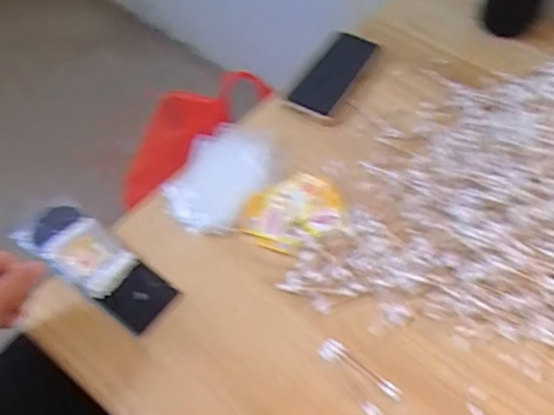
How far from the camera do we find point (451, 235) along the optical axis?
1.743ft

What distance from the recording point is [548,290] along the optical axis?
0.491m

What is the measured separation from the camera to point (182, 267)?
52.6 cm

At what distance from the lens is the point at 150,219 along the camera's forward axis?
1.825 feet

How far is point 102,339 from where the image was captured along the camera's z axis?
492mm

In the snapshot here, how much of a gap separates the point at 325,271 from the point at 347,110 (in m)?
0.230

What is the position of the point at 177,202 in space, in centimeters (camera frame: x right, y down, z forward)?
(-10.4, -0.5, 55.4)

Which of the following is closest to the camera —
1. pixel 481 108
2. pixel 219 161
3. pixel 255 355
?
pixel 255 355

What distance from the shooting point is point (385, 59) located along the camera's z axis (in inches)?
27.96

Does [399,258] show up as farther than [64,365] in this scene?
Yes

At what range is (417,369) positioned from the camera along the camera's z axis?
46.6 cm

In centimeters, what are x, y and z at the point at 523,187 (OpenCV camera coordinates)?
(24.8, -2.0, 51.9)

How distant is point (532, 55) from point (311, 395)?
57.3 cm

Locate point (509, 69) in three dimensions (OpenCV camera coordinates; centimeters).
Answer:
(32.9, -19.5, 73.2)

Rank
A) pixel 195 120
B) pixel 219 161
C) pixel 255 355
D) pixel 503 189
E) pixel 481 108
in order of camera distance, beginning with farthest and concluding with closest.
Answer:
pixel 195 120
pixel 481 108
pixel 219 161
pixel 503 189
pixel 255 355

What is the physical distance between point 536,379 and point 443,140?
28.5 centimetres

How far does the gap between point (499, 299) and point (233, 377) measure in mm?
260

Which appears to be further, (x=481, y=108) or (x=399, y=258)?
(x=481, y=108)

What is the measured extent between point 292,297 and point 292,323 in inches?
1.06

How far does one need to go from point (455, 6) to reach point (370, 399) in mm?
567

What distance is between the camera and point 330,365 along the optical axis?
0.472 meters

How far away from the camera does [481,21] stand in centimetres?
74.4

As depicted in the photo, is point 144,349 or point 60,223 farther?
point 60,223
